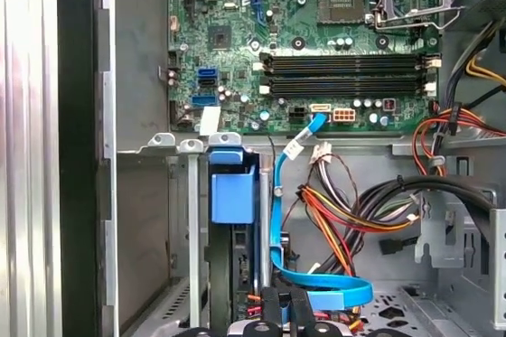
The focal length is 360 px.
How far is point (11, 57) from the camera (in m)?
0.361
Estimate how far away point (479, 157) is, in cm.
25.4
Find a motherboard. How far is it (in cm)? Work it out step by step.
Pixel: (276, 42)
Opposite edges: (169, 39), (439, 39)
Size in pixels = 439 - 169 = 270 px
True size: about 24.4 cm
Distance from the camera = focal length * true size / size in pixels = 360 * 24.4 / 270 = 32.5 cm
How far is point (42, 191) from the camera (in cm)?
36.1
